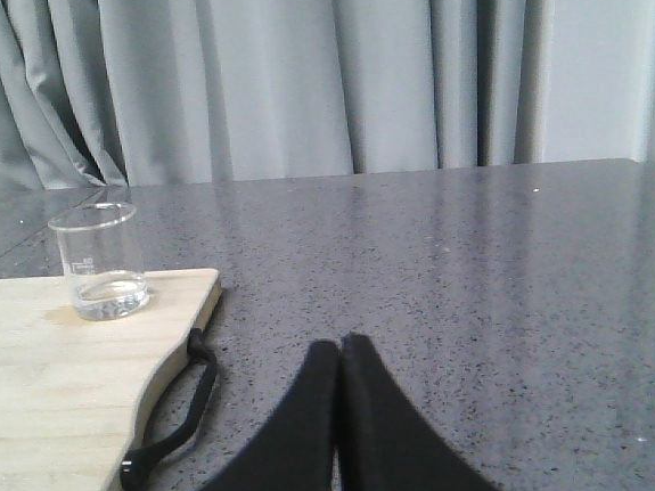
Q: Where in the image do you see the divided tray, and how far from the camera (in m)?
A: divided tray not visible
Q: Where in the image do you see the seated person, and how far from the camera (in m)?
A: not in view
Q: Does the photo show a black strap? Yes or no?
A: yes
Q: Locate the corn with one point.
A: not found
